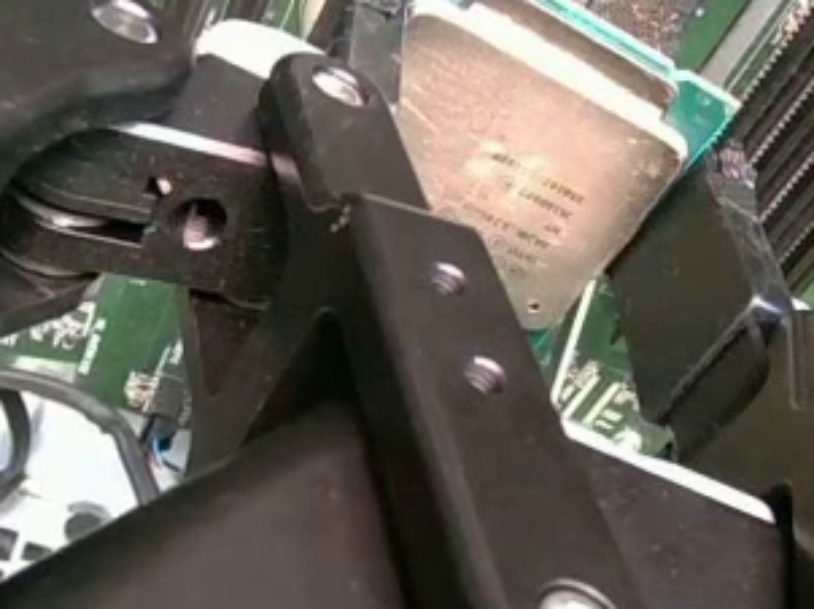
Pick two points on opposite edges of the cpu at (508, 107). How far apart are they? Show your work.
Actual size ≈ 3.8 cm
Edges: (407, 21), (641, 220)
Size in pixels = √((641 − 407)² + (220 − 21)²) = 307 px
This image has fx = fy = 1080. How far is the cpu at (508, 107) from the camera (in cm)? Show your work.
Distance from the camera = focal length × actual size ÷ size in pixels = 1080 × 3.8 ÷ 307 = 13.4 cm
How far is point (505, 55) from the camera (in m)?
0.122
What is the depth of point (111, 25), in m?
0.089
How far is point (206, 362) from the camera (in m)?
0.103
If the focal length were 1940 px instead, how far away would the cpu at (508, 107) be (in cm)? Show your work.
Distance from the camera = focal length × actual size ÷ size in pixels = 1940 × 3.8 ÷ 307 = 24.0 cm
